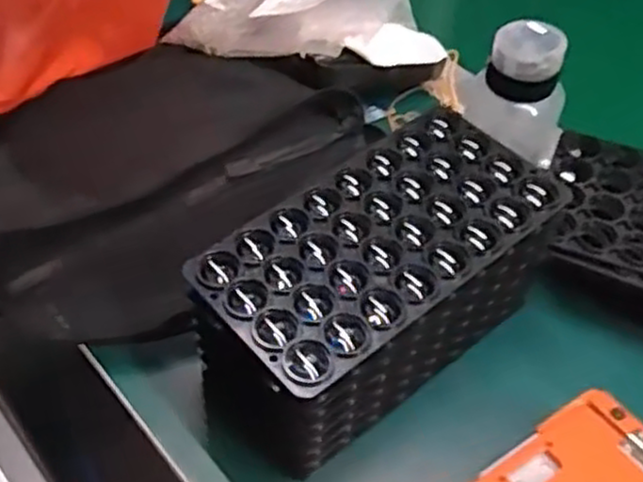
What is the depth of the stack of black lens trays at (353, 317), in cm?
43.4
